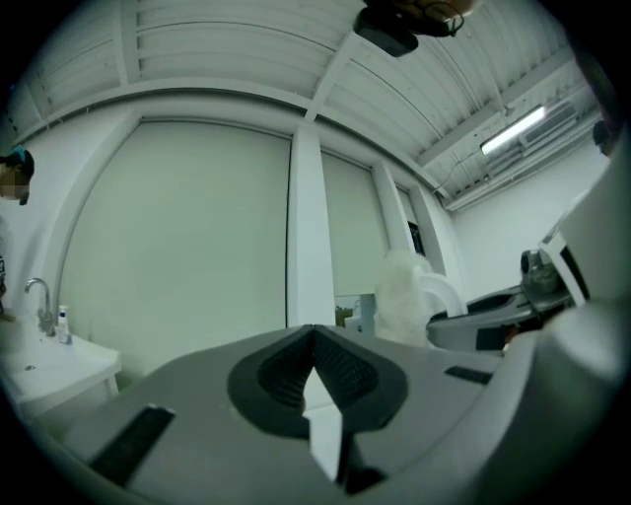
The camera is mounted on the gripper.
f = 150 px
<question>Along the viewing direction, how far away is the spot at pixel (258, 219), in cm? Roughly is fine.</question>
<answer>84</answer>
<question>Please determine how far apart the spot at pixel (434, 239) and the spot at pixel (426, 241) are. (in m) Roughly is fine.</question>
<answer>0.11</answer>
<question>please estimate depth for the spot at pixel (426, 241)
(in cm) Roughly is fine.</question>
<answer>178</answer>
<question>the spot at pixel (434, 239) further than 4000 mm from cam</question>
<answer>No.</answer>
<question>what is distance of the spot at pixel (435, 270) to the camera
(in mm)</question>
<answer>1635</answer>
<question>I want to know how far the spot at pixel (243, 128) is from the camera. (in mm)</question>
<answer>1006</answer>
